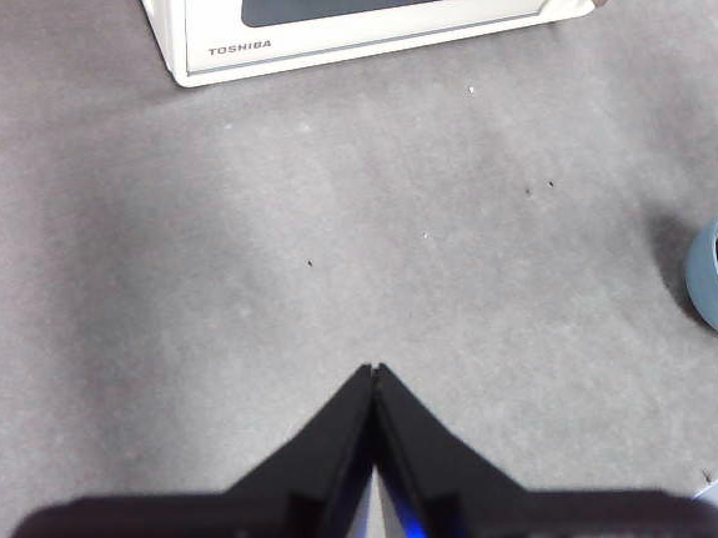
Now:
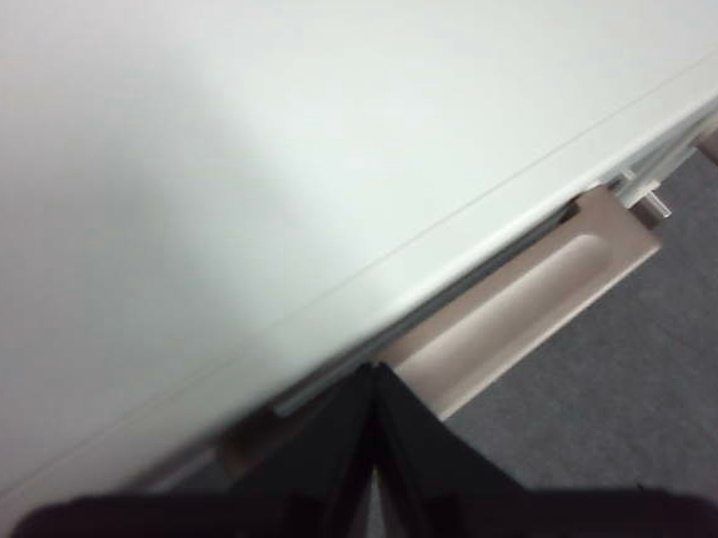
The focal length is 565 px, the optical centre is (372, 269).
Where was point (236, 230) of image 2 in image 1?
out of view
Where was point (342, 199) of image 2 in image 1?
out of view
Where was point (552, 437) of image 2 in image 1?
[499, 137]
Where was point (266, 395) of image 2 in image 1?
out of view
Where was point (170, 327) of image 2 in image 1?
out of view
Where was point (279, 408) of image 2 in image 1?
out of view
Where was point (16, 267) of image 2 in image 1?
out of view
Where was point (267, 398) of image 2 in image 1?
out of view
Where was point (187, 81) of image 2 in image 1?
out of view
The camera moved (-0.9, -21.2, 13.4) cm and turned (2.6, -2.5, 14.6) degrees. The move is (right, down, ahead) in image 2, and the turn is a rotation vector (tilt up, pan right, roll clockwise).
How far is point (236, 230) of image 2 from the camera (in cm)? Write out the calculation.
In image 1: out of view, so can't triangulate
Depth by eye: about 13.9 cm
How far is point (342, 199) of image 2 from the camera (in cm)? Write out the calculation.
In image 1: out of view, so can't triangulate
Depth by eye: about 14.4 cm
